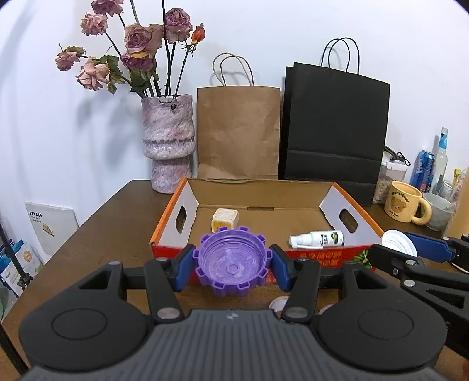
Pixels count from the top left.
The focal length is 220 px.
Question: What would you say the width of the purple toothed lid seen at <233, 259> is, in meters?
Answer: Approximately 0.048 m.

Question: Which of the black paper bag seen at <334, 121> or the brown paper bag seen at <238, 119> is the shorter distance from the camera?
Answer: Going with the black paper bag.

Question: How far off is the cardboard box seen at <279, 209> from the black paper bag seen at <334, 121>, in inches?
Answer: I get 9.7 in.

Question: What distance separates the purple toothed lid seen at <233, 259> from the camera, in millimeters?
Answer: It's about 148 mm away.

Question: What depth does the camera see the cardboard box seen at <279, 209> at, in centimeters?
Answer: 49.1 cm or so.

